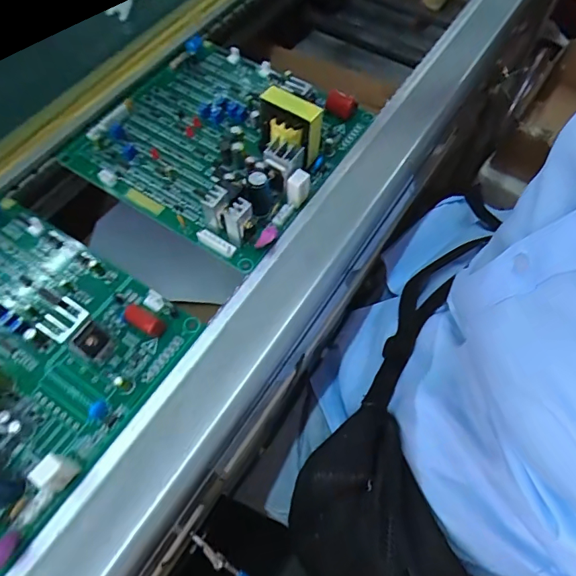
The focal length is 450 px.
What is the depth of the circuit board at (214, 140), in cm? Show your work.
Endpoints: (59, 159), (371, 115)
True size ~ 23.6 cm
Size in the image = sqrt((371 - 59)**2 + (159 - 115)**2) = 315 px
Distance from the camera = focal length * true size / size in the image = 450 * 23.6 / 315 = 33.7 cm
